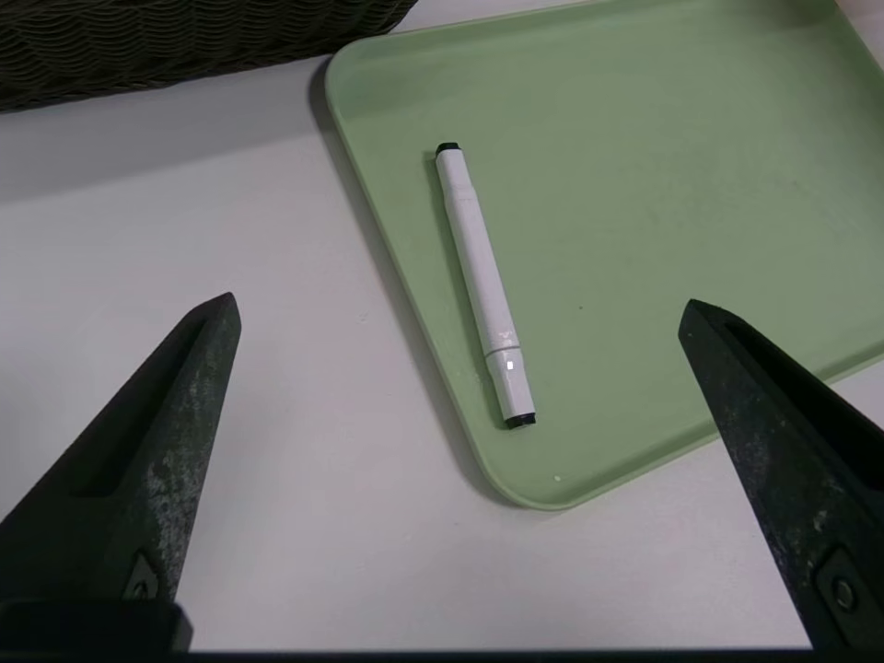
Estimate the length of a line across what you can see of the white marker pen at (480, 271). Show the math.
True size ~ 15.1 cm
Edges: (446, 143), (522, 425)
Size in pixels = sqrt((522 - 446)**2 + (425 - 143)**2) = 292 px
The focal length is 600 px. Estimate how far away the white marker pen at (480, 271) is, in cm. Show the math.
Depth = focal length * true size / size in pixels = 600 * 15.1 / 292 = 31.0 cm
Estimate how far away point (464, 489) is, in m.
0.27
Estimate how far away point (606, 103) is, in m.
0.36
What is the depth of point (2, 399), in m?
0.25
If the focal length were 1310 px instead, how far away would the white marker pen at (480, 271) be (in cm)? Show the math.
Depth = focal length * true size / size in pixels = 1310 * 15.1 / 292 = 67.7 cm
